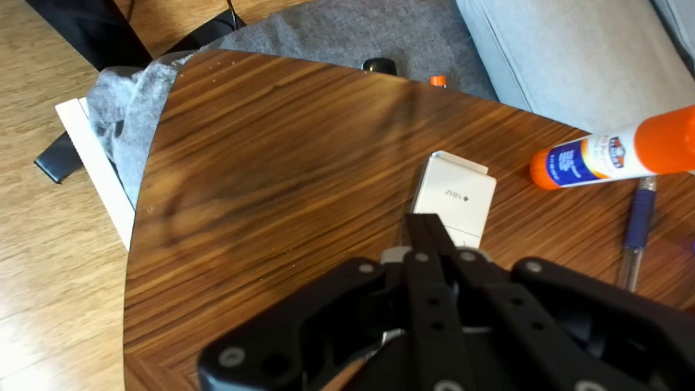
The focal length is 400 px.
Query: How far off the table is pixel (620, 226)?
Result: 0.0 centimetres
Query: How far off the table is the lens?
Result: 23.3 centimetres
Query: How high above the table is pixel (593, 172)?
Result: 5.0 centimetres
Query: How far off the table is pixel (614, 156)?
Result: 6.7 centimetres
